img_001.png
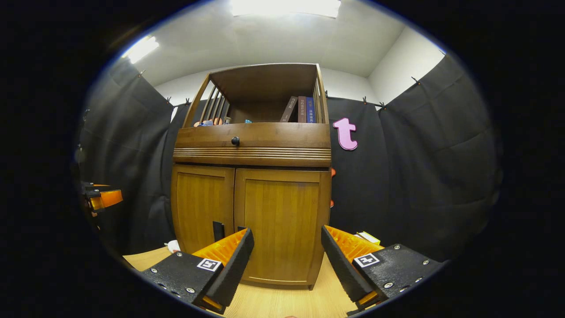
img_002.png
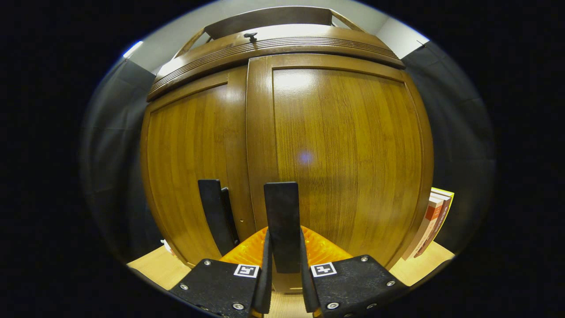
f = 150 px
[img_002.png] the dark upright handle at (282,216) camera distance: 130 millimetres
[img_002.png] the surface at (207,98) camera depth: 179 millimetres
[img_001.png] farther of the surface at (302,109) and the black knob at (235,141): The surface at (302,109)
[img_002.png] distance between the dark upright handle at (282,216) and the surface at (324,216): 73 millimetres
